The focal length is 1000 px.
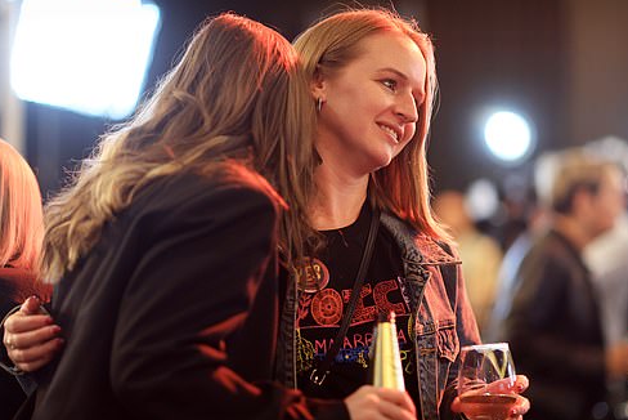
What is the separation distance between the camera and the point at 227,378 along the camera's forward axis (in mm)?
1637

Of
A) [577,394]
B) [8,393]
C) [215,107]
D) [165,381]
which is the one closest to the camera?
[165,381]

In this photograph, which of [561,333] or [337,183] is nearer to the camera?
[337,183]

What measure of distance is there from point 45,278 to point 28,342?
137 millimetres

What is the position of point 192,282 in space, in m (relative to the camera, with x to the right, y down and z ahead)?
(-0.20, 0.12, 1.62)

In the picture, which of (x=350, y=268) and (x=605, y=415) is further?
(x=605, y=415)

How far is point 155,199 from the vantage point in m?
1.70

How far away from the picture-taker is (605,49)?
10.5 meters

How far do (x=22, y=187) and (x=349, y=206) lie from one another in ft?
2.68

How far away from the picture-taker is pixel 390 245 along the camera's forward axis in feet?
7.28

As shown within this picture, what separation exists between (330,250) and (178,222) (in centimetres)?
56

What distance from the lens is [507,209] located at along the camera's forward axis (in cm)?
706

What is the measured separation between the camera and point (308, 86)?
80.2 inches

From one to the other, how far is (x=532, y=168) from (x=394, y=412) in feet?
23.1

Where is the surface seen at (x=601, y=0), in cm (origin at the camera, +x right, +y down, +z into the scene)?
(301, -219, 1045)

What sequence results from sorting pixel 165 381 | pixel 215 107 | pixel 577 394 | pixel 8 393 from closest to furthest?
pixel 165 381, pixel 215 107, pixel 8 393, pixel 577 394

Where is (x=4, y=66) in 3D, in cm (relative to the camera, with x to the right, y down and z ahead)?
(-164, -76, 529)

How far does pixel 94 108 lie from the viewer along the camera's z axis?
15.8 feet

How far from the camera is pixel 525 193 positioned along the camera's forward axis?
6.58m

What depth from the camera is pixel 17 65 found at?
4.59 meters

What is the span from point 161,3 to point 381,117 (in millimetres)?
5004

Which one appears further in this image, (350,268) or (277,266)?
(350,268)

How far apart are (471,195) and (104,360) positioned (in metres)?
8.55
